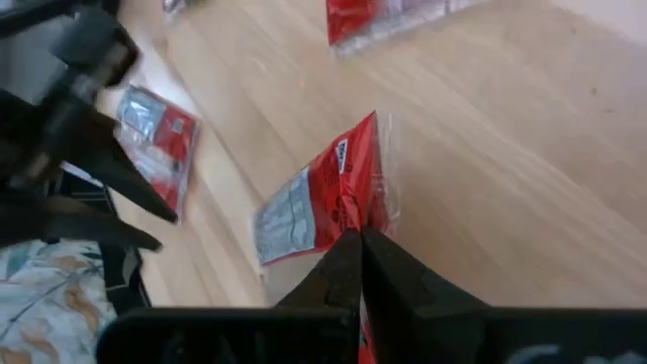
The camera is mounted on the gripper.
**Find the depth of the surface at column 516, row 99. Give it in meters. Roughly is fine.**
Roughly 0.14 meters from the viewpoint.

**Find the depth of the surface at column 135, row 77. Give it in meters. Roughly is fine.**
Roughly 0.40 meters from the viewpoint.

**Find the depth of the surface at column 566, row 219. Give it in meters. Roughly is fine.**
Roughly 0.13 meters from the viewpoint.

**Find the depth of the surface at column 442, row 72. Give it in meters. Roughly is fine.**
Roughly 0.16 meters from the viewpoint.

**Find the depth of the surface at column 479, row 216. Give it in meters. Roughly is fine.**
Roughly 0.15 meters from the viewpoint.

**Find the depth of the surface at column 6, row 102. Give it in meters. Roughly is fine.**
Roughly 0.17 meters from the viewpoint.

